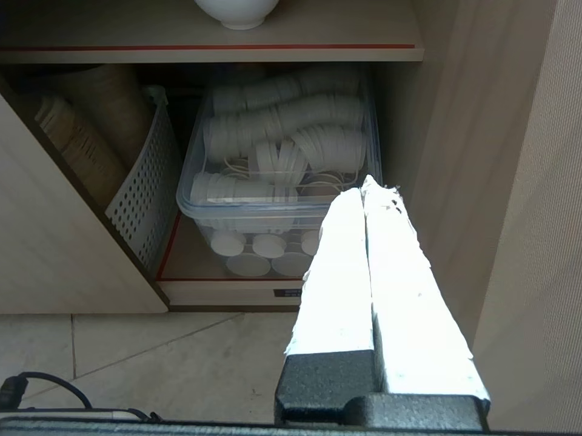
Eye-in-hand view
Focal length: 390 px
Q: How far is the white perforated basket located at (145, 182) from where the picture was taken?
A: Roughly 0.714 m.
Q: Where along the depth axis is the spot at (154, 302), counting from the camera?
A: About 0.722 m from the camera.
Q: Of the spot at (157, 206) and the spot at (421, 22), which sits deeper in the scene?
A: The spot at (157, 206) is deeper.
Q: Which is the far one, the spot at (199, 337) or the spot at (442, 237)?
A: I'd go with the spot at (199, 337).
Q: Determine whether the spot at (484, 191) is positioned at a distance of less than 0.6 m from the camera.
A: Yes
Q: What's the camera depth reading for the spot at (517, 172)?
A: 0.230 m.
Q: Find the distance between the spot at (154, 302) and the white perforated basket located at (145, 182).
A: It comes to 0.214 m.
